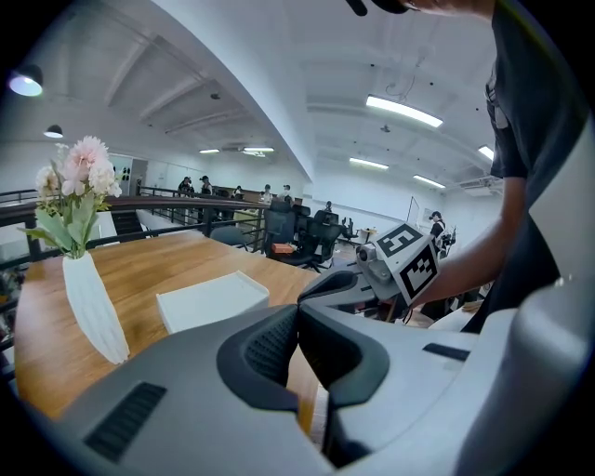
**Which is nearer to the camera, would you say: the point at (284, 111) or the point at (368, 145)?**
the point at (284, 111)

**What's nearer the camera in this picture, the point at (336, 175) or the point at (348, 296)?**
the point at (348, 296)

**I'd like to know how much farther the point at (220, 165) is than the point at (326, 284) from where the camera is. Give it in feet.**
18.4 ft

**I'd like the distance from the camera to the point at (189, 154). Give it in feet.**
16.5 ft

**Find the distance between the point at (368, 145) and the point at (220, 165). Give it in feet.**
20.8 ft

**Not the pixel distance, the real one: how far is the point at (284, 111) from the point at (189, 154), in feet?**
19.8 ft

